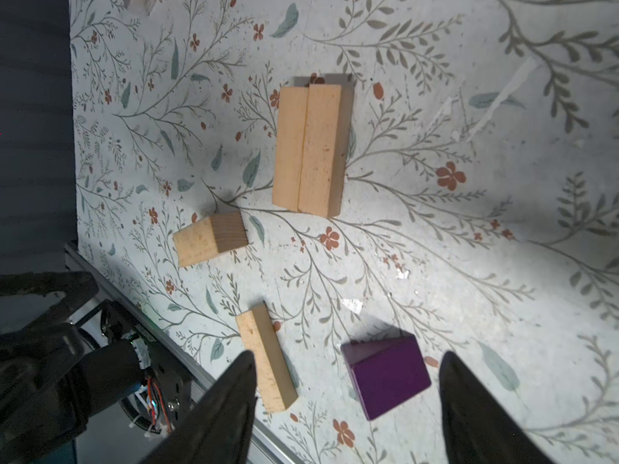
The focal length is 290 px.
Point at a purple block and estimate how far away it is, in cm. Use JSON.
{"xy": [386, 366], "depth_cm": 16.5}
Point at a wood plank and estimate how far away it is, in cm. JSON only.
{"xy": [278, 393], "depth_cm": 22.1}
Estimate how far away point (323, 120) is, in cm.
17.5
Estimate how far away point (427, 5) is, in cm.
15.0
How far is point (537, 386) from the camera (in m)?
0.140
